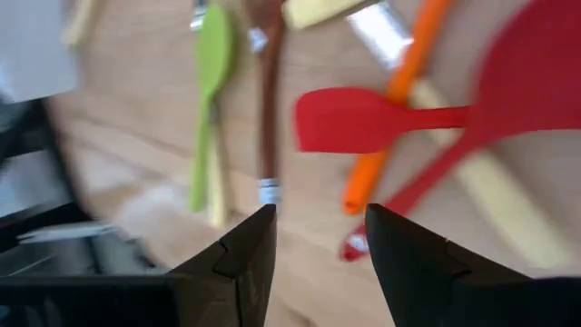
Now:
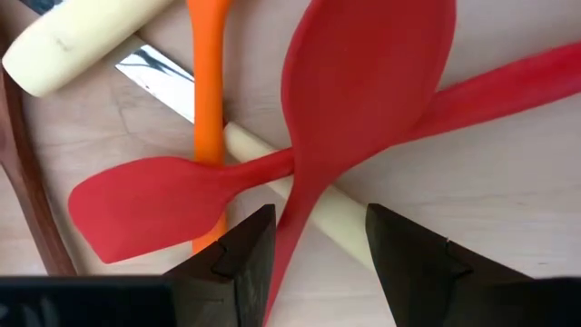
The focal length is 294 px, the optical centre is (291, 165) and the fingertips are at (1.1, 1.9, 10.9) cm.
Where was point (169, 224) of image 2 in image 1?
[347, 138]
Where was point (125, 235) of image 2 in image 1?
[318, 137]
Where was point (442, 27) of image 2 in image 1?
out of view
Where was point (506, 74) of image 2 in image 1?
out of view
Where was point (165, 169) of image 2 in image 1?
[359, 98]
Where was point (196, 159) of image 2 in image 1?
[385, 97]
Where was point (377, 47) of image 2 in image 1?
out of view
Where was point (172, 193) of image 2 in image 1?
[361, 116]
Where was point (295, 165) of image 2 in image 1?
[465, 122]
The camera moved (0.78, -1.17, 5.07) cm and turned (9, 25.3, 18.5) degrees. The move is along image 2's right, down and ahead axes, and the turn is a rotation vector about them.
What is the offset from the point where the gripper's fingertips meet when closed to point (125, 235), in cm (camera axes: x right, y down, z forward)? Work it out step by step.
Match in image 1: (318, 137)
Lens distortion: small
With the camera's turn undone = (318, 137) rotated by (-9, -25.3, -18.5) degrees = (183, 197)
Shift in x = 183 - 125 = 58 px
Pixels from centre = 183 - 291 = -108 px
Depth = (focal length * move right - pixels from centre * move ahead) / shift = (294 * 0.78 - (-108) * 5.07) / 58 = (229.32 - (-547.56)) / 58 = 776.88 / 58 = 13.4 cm
Right of the camera = (x - centre x) * depth / focal length = (125 - 291) * 13.4 / 294 = -7.6 cm
Down from the camera = (y - centre y) * depth / focal length = (235 - 165) * 13.4 / 294 = 3.2 cm
Offset = (right, down, depth) - fingertips = (-7.6, 3.2, 13.4) - (1.1, 1.9, 10.9) = (-8.7, 1.3, 2.5) cm
Between the fingers? no
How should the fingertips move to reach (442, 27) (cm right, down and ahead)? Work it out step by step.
Match in image 1: out of view, so can't triangulate
Depth by eye ≈ 9.0 cm
Right of the camera = (x - centre x) * depth / focal length = (442 - 291) * 9.0 / 294 = 4.6 cm
Down from the camera = (y - centre y) * depth / focal length = (27 - 165) * 9.0 / 294 = -4.2 cm
Offset = (right, down, depth) - fingertips = (4.6, -4.2, 9.0) - (1.1, 1.9, 10.9) = (3.5, -6.1, -1.9) cm
Between the fingers? no
